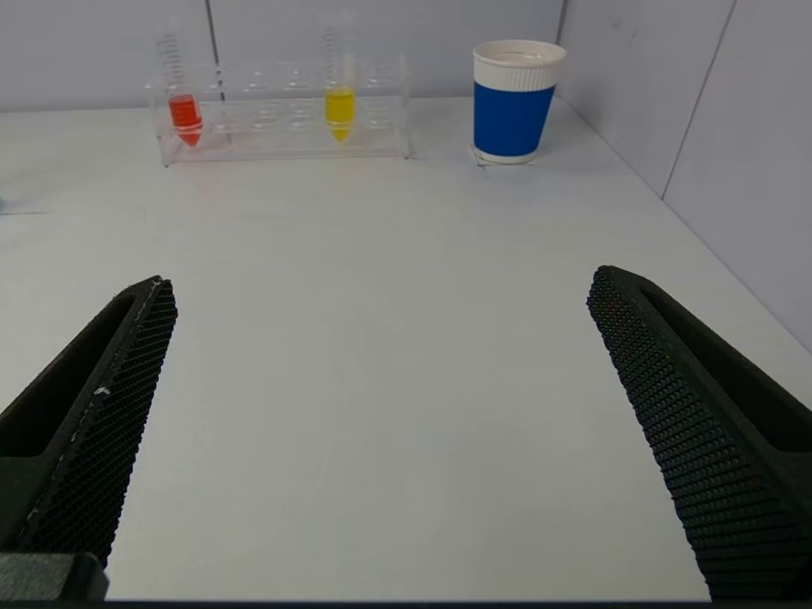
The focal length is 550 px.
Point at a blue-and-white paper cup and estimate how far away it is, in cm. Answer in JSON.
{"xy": [518, 64], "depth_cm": 44.0}
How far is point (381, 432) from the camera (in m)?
0.27
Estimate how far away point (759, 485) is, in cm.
7.2
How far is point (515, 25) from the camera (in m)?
0.62
